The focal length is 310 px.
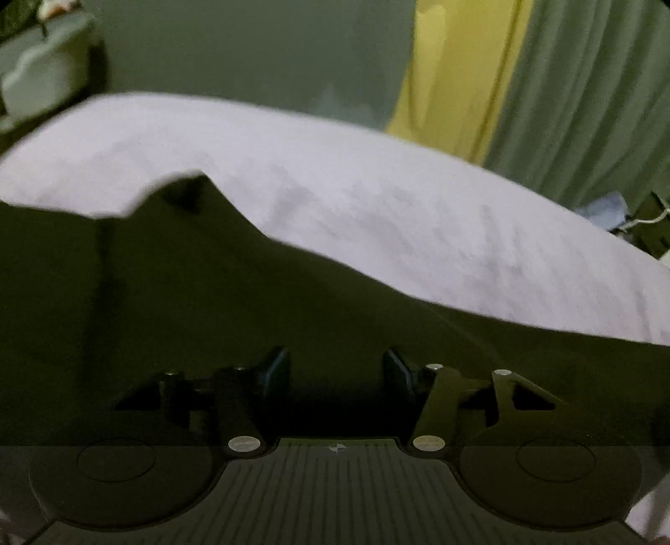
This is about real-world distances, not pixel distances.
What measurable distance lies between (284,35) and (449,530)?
1.135m

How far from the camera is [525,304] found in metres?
0.257

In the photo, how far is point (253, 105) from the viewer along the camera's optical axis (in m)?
1.001

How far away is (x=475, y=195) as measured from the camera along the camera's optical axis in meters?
0.355

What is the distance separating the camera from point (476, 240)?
0.982 ft

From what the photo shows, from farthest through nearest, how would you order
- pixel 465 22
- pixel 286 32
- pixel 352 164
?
pixel 286 32
pixel 465 22
pixel 352 164

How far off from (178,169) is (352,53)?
0.802 m

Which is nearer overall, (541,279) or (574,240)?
(541,279)

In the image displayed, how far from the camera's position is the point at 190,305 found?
6.69 inches

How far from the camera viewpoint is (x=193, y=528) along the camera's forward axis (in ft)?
0.118

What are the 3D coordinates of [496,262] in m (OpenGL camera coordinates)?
(0.156, 0.018, -0.285)

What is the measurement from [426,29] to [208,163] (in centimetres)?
80.5

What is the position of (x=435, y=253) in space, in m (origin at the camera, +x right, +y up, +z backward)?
(0.088, 0.025, -0.274)

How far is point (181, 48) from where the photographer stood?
0.853 metres

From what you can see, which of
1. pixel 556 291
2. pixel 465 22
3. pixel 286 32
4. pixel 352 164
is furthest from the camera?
pixel 286 32

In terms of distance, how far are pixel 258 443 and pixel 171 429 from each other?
2.2 centimetres

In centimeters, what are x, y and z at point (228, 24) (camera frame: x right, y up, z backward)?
(-37.3, 87.8, -77.3)

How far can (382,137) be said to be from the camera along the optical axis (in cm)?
40.2

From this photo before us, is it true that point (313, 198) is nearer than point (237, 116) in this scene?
Yes

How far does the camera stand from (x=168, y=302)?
16.8 centimetres

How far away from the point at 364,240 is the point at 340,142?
17.3cm

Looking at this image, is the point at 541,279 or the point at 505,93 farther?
the point at 505,93

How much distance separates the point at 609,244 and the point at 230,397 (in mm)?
577
